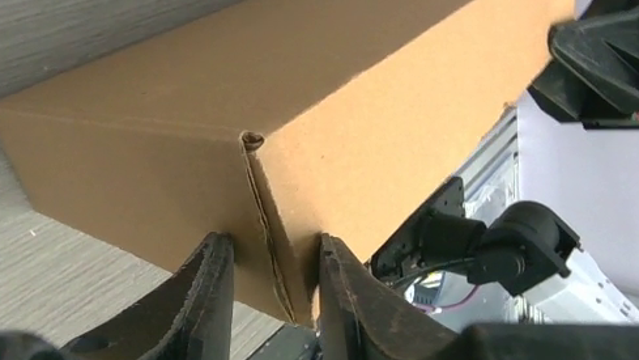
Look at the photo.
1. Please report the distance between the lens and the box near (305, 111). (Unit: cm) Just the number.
13
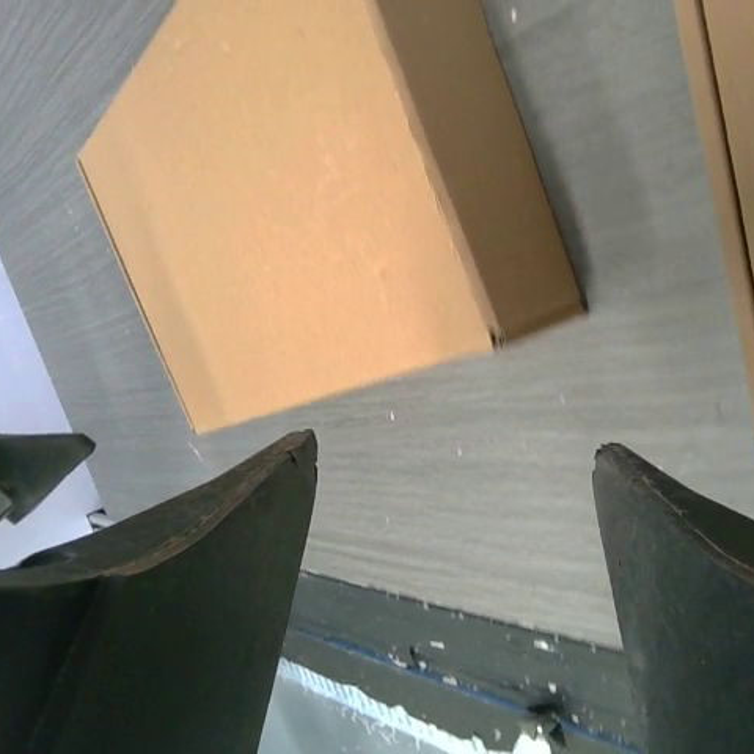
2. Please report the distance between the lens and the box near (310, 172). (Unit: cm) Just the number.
24
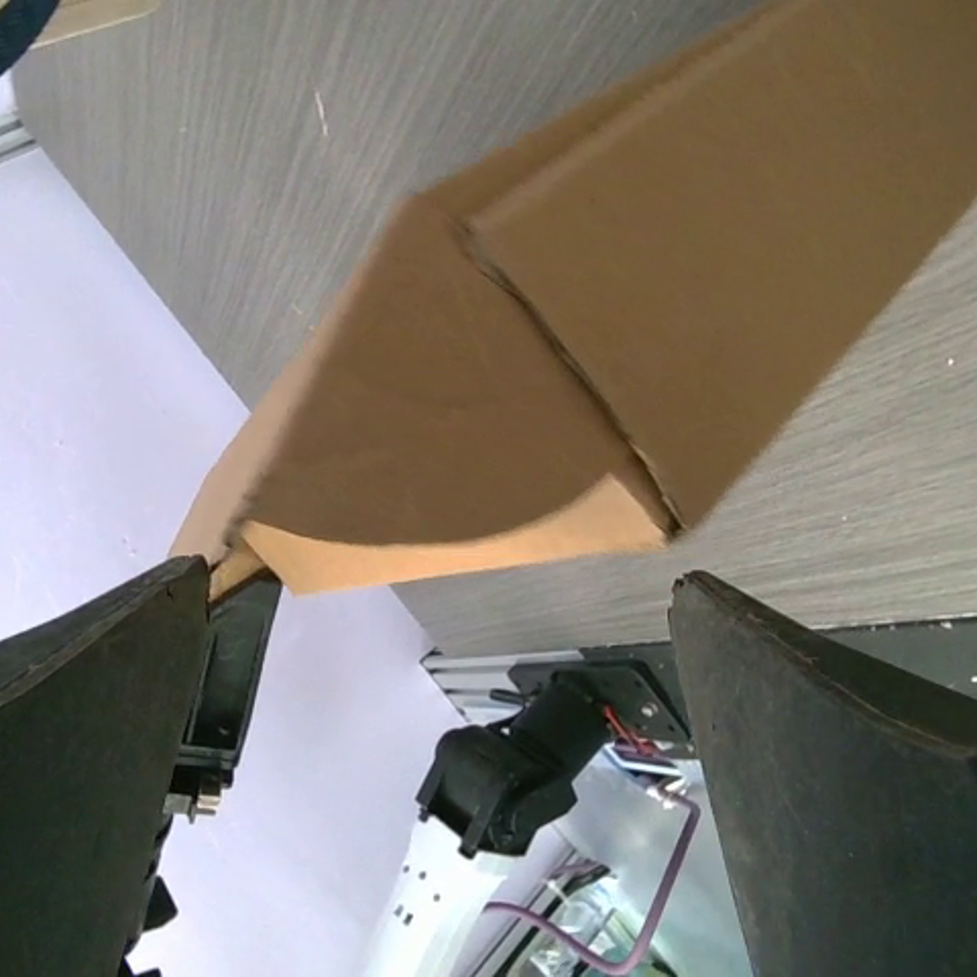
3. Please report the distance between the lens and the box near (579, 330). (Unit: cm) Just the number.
13
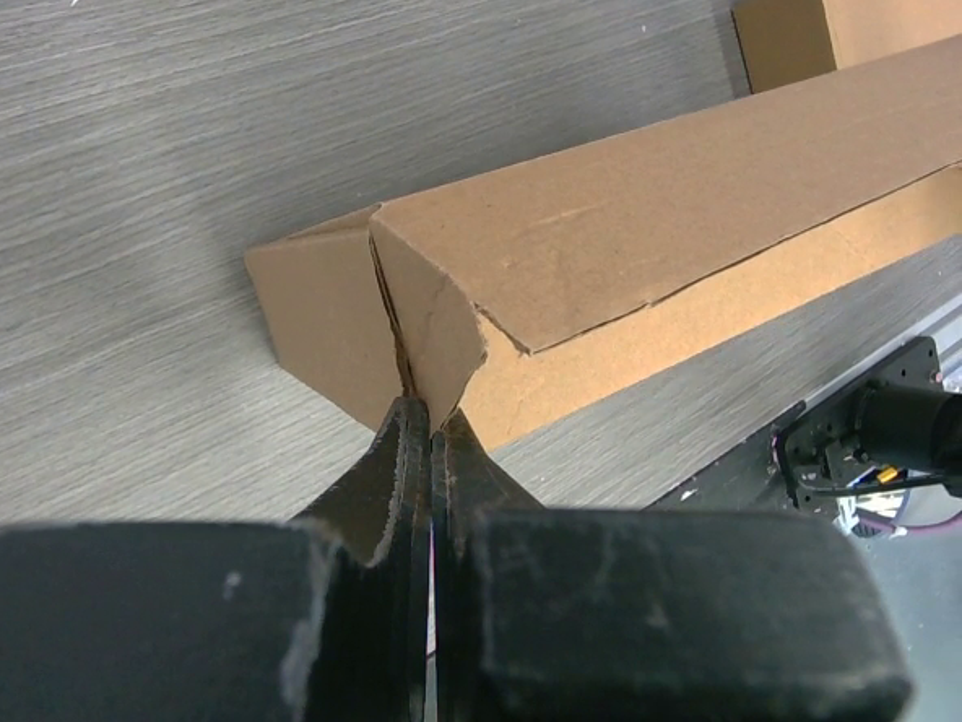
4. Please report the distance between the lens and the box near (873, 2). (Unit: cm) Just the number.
39
